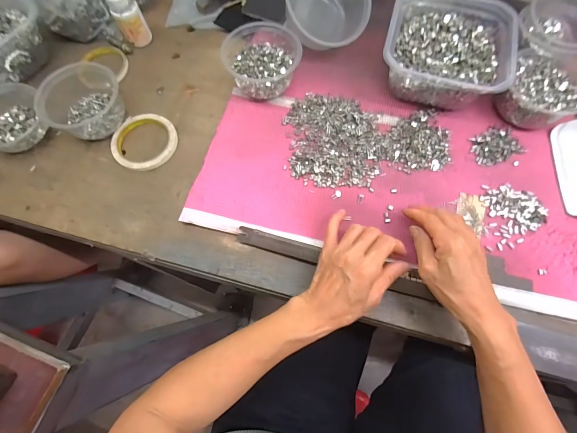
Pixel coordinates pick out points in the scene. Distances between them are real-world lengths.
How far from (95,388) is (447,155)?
25.68 inches

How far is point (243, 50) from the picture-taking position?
0.475m

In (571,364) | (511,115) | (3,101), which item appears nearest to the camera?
(571,364)

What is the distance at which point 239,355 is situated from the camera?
32.2cm

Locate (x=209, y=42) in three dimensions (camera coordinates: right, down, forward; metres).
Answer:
(-0.143, -0.317, 0.554)

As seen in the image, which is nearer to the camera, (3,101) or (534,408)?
(534,408)

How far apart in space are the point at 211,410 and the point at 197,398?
0.022 meters

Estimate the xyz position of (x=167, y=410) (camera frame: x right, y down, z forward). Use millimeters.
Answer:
(-121, 194, 304)

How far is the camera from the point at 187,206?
416 mm

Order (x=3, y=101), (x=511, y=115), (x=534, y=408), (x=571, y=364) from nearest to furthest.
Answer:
(x=534, y=408)
(x=571, y=364)
(x=511, y=115)
(x=3, y=101)

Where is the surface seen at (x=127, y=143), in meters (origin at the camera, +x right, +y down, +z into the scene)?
(-0.251, -0.114, 0.473)

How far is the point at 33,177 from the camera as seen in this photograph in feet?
1.495

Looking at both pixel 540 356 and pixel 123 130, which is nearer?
pixel 540 356

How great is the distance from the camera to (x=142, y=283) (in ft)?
3.352

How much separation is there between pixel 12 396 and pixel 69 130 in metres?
0.364

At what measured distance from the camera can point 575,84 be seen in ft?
1.411

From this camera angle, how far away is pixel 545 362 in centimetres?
35.2

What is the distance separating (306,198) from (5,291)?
2.008 ft

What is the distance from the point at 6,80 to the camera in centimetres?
49.5

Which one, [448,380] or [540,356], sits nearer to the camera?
[540,356]

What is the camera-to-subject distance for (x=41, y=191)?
44.4 cm

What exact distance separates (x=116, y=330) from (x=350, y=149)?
3.420 feet

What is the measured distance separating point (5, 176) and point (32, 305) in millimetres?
322
